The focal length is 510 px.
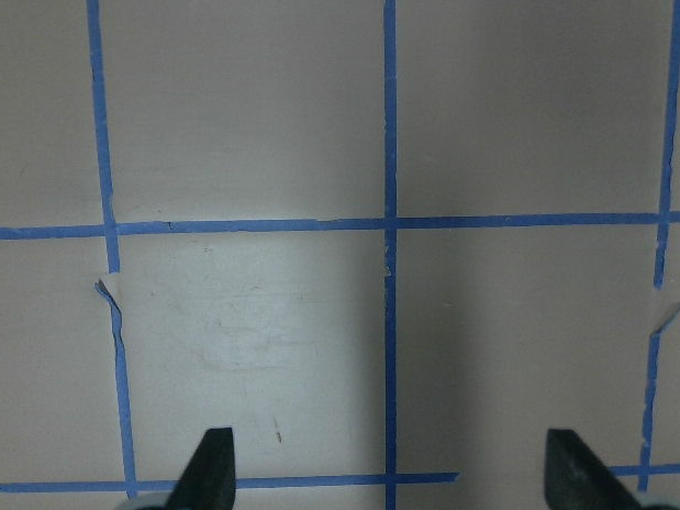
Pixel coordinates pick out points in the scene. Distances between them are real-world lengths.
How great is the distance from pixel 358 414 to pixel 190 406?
154mm

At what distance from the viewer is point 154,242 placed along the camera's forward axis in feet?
1.458

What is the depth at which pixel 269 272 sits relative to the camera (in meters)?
0.449

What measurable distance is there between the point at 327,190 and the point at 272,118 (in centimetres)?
7.6

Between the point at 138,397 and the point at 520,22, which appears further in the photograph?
the point at 138,397

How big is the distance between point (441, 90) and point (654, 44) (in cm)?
18.4

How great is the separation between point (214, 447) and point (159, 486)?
1.329 feet

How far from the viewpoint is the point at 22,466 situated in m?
0.472

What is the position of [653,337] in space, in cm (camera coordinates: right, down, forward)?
(28.7, 7.6, 46.2)

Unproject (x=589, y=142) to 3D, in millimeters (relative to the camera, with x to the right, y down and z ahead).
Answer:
(215, -97, 437)

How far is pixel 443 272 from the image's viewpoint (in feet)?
1.479

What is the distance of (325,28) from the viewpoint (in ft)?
1.380

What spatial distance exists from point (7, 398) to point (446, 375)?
15.72 inches

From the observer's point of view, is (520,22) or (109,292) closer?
(520,22)

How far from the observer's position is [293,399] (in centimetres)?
46.6

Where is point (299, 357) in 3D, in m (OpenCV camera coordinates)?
(-0.037, 0.093, 0.460)

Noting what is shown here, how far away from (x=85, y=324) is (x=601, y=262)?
1.517 ft

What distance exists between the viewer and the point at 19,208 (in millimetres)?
439

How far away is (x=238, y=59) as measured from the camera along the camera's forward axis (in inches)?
16.67

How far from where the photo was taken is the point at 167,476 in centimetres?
47.5
